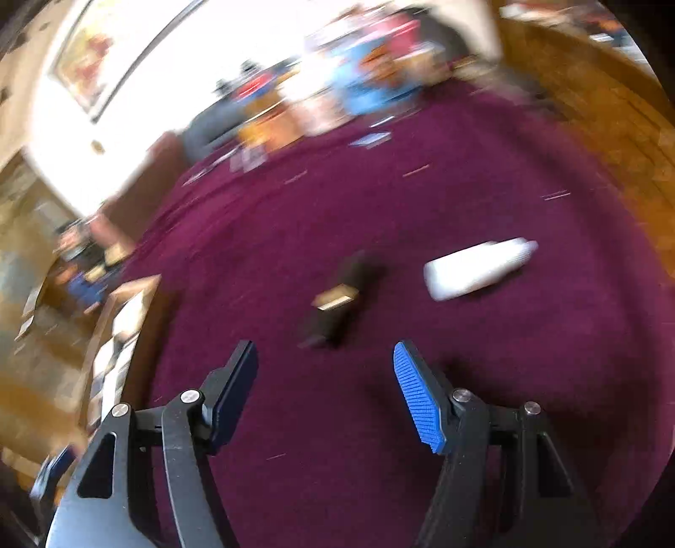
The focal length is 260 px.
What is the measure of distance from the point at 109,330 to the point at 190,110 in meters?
1.721

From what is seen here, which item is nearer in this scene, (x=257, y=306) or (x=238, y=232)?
(x=257, y=306)

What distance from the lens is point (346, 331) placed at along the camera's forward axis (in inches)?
6.96

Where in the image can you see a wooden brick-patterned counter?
(625,127)

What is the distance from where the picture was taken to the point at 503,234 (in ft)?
0.514

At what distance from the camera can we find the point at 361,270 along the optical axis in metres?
0.191

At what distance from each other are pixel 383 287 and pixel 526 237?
116 mm

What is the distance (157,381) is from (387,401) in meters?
0.257

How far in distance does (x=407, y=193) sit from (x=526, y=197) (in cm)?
11.0

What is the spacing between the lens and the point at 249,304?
9.27 inches

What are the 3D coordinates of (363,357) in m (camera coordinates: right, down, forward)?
(0.025, 0.052, 0.161)

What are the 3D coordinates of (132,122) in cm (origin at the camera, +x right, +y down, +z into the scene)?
(-152.9, -122.9, 136.1)

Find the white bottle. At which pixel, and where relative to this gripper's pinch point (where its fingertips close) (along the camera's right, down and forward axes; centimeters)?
[477,268], offset (8.9, -4.2, 0.6)

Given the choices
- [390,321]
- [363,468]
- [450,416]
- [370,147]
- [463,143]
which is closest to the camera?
[450,416]

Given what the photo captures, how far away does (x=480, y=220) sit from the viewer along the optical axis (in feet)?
0.561

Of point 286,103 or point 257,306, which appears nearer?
point 257,306

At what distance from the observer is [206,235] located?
1.183ft

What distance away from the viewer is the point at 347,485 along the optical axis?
0.117 metres

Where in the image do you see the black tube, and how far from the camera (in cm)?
[333, 304], 17.6 cm

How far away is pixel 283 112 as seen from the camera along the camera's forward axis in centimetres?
35.2
